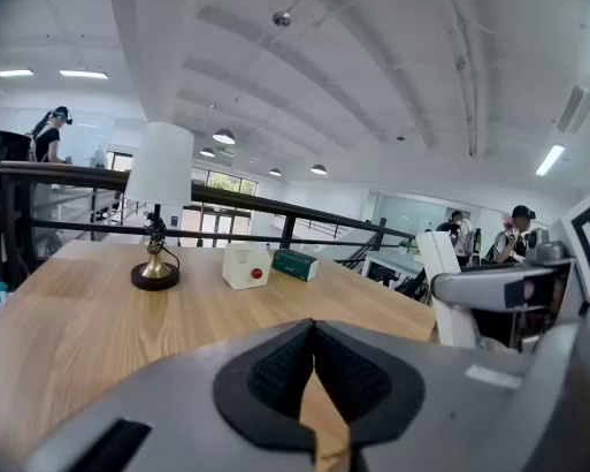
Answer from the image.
depth check: the surface at (x=321, y=189) beyond the surface at (x=410, y=165)?
Answer:
yes
From the camera's point of view, is the surface at (x=283, y=340) or the surface at (x=354, y=204) farther away?
Answer:
surface at (x=354, y=204)
What's the distance to the surface at (x=238, y=115) from the camera position, in cm? A rough figure will do. Leave out the unit.
Answer:
432
